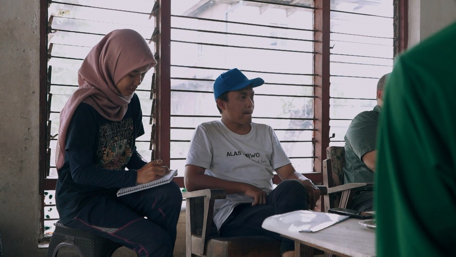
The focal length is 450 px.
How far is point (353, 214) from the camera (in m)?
1.958
